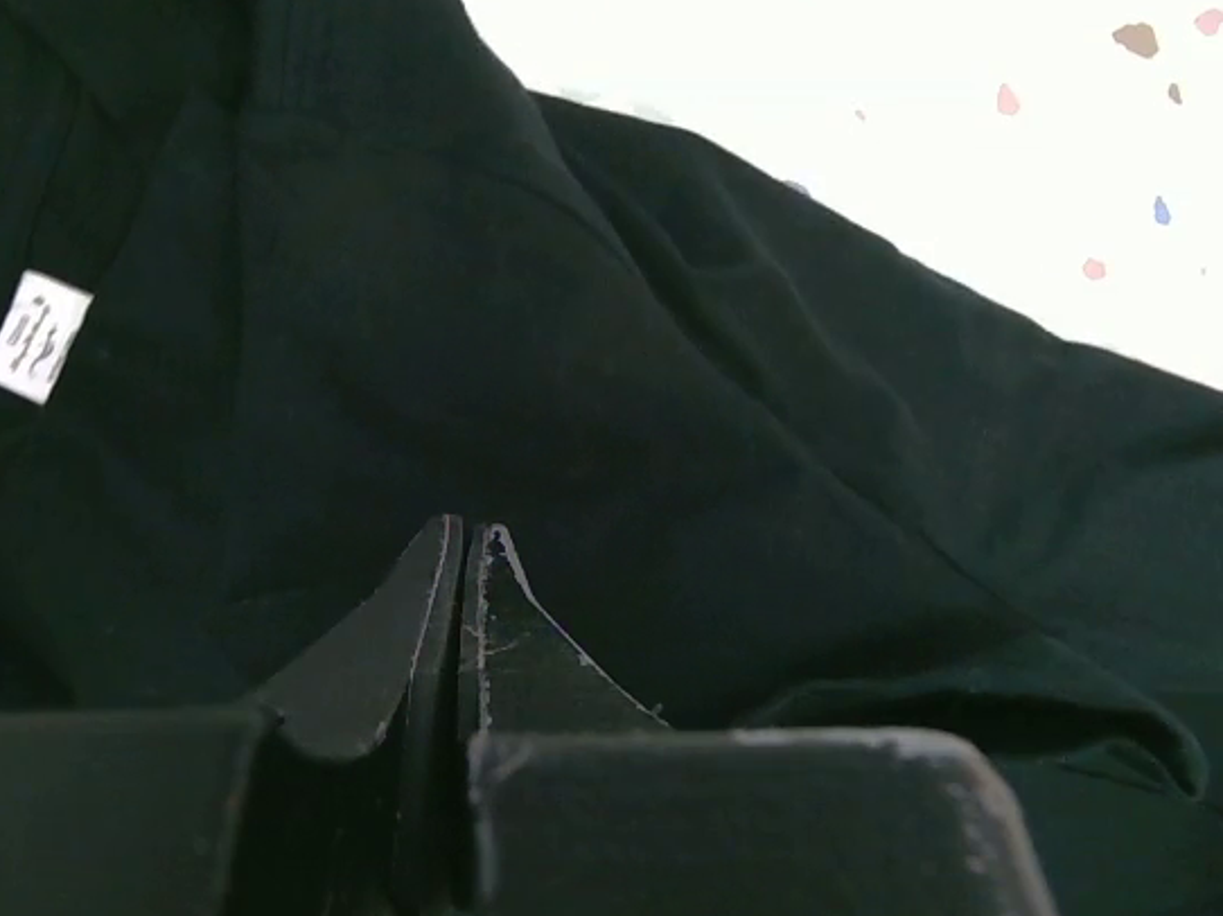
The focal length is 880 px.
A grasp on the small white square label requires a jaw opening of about 16 mm.
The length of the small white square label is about 30 mm.
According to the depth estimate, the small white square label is 220 mm from the camera.
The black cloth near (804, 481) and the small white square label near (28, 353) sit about 210 mm from each other.
